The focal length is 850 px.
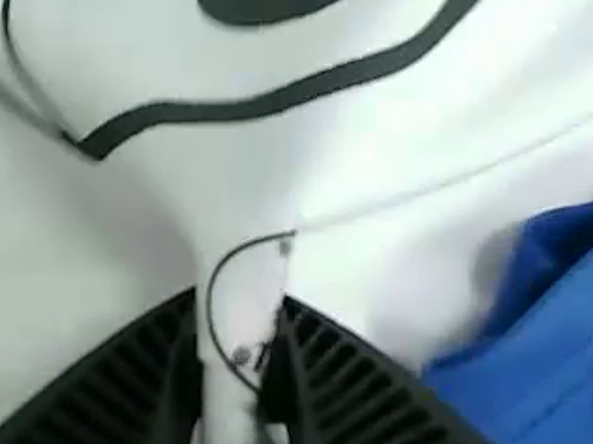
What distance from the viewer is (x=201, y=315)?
0.407 feet

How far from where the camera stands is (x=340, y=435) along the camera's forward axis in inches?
3.87

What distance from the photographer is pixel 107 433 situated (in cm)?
9.9

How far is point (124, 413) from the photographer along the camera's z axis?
0.102m

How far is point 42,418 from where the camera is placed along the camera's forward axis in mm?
100

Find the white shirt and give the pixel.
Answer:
(306,117)

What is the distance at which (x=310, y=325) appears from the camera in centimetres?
12.1
